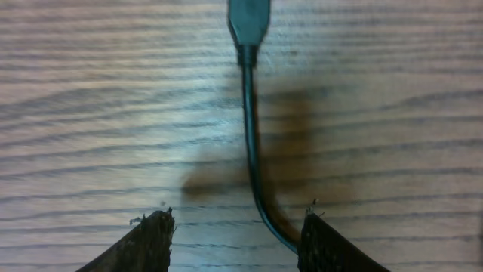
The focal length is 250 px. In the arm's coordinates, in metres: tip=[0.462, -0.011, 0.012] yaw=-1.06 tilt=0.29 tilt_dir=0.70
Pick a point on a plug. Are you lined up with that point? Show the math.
Plug: at (247, 41)
Where the gripper would land: (241, 205)
Offset right in the image: about 0.002 m
Offset up in the image: about 0.071 m
Image right, in the arm's axes = (cos(yaw), sin(yaw)) = (cos(-1.06), sin(-1.06)) = (0.489, -0.872)
Image up, in the arm's axes = (-sin(yaw), cos(yaw)) = (0.872, 0.489)
Move = offset right * image right + offset up * image up = 0.002 * (0.489, -0.872) + 0.071 * (0.872, 0.489) = (0.063, 0.033) m
Goal = tip + move = (0.462, -0.011) + (0.063, 0.033) = (0.525, 0.022) m
Distance to move = sqrt(0.063^2 + 0.033^2) = 0.071 m
Lined up (within 0.02 m)? 0.071 >= 0.02, so no
